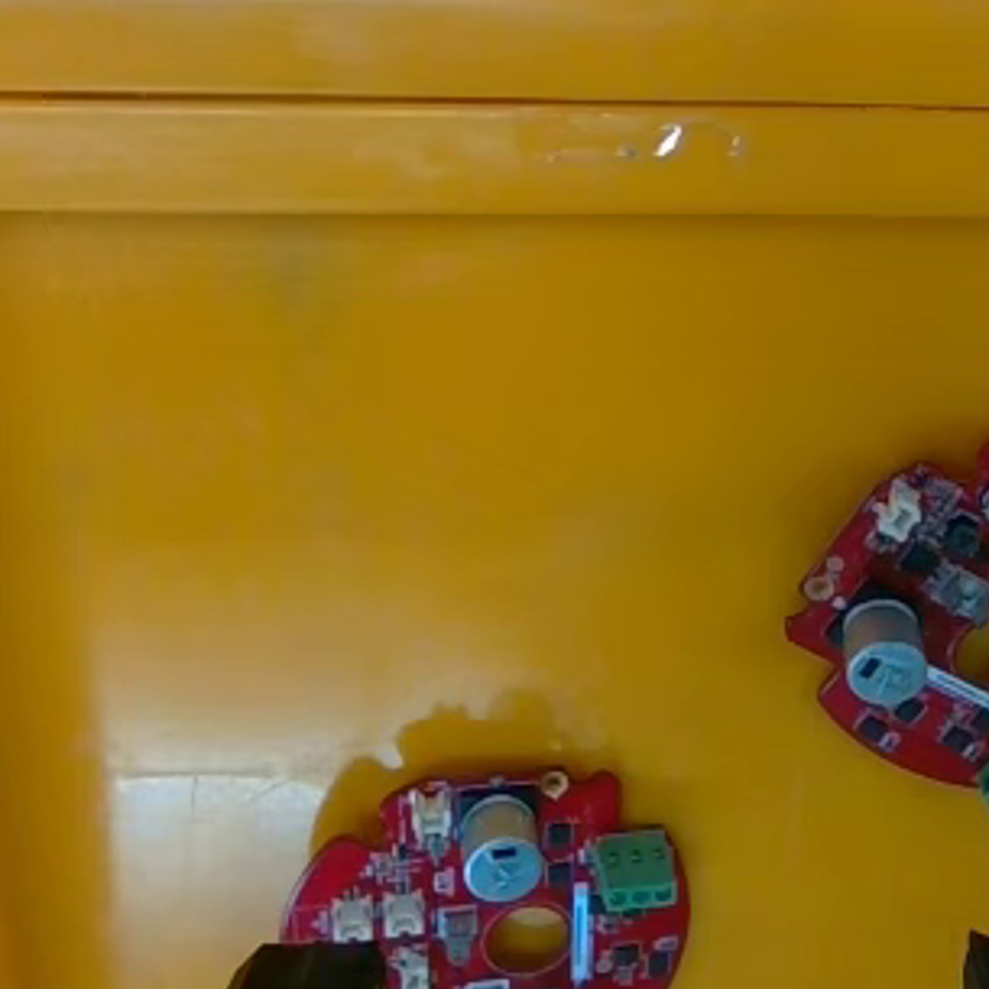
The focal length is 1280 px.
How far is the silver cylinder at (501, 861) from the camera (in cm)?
25.8
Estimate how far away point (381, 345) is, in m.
0.247
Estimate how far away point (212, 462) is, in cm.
25.4
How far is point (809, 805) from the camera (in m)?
0.290
